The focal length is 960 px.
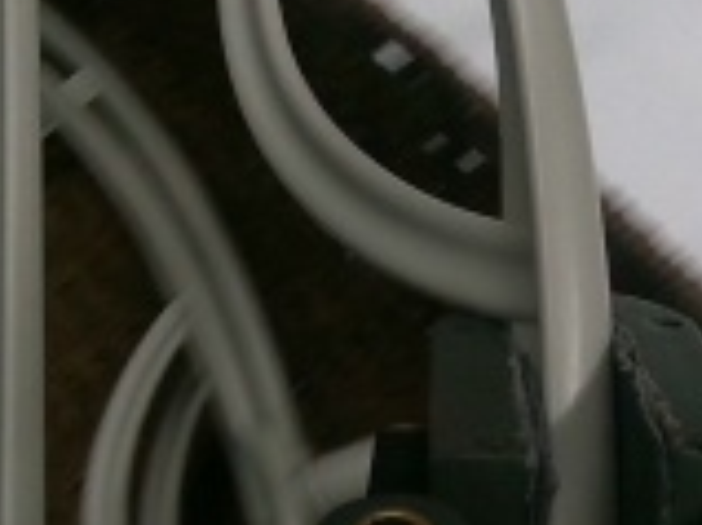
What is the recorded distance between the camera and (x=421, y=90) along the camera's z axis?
0.21m

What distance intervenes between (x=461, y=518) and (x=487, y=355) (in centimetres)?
2.5

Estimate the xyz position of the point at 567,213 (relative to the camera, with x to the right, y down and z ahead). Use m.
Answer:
(0.022, -0.005, 0.096)

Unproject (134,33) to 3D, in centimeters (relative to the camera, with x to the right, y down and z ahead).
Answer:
(-6.9, -7.4, 32.9)

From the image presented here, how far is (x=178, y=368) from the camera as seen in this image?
0.29 m

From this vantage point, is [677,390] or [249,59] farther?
[249,59]

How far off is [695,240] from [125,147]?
193mm

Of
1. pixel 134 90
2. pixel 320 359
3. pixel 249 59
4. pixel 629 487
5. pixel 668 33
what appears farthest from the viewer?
pixel 668 33

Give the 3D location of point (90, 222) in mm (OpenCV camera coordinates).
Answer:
(-80, -12, 315)

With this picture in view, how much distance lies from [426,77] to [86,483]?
0.15m

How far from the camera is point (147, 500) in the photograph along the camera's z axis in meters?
0.27

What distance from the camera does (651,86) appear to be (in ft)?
1.18

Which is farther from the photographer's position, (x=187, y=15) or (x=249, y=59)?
(x=187, y=15)

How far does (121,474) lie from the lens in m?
0.27

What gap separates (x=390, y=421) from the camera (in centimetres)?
27.9

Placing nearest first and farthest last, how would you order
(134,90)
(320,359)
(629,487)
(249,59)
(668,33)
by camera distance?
(629,487) < (249,59) < (320,359) < (134,90) < (668,33)

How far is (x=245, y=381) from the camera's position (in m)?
0.27

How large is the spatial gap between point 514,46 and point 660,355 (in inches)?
1.58

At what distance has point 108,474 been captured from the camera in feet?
0.88

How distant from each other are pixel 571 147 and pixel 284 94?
3.5 cm

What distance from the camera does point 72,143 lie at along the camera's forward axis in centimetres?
31.7

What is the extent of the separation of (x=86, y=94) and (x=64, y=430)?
103 millimetres
